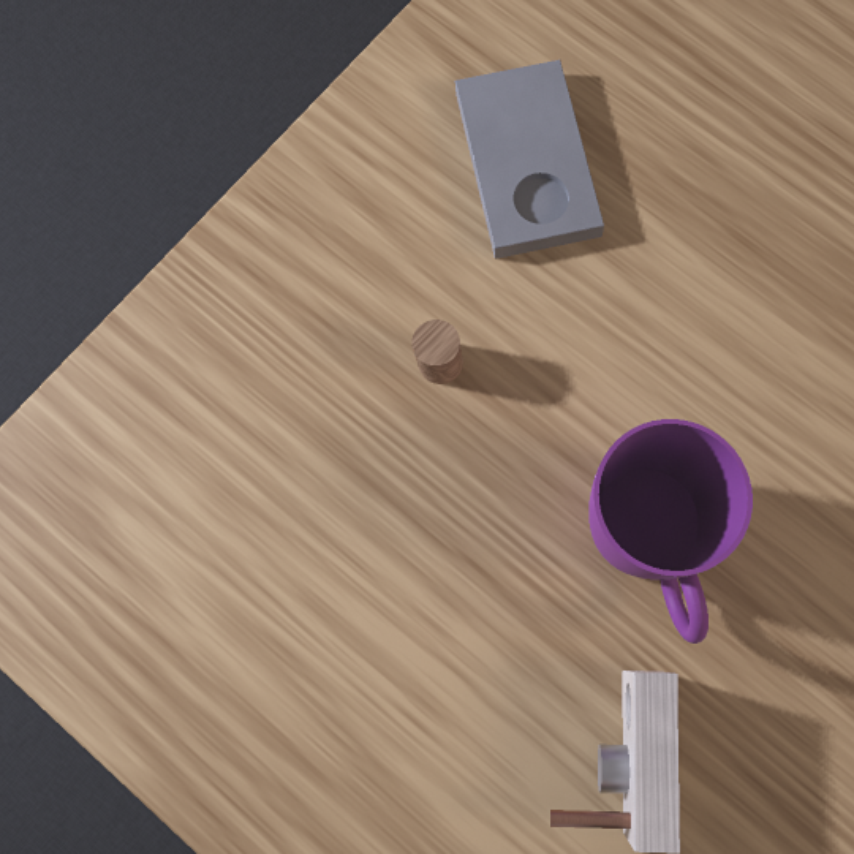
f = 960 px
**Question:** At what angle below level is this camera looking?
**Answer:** About 76 deg

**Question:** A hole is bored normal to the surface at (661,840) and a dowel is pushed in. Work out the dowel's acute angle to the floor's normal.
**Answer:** About 0 deg

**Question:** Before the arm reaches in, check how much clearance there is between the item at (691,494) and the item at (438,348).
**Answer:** About 11.1 centimeters

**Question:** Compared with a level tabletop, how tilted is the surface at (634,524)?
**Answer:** About 0 deg

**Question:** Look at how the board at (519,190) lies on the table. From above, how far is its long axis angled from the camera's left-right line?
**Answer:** About 79 deg

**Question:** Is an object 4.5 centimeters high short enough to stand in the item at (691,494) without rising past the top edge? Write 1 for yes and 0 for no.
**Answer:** 1

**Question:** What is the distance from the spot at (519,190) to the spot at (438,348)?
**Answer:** About 13.2 centimeters

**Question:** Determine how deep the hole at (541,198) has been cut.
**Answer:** About 0.8 centimeters

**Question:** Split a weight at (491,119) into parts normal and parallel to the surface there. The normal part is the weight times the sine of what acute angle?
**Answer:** About 90 deg

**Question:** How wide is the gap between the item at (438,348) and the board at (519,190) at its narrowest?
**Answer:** About 6.4 centimeters

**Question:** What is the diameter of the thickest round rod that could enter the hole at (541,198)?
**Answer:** About 3.6 centimeters

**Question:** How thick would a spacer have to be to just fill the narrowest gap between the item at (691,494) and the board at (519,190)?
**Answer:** About 15.3 centimeters

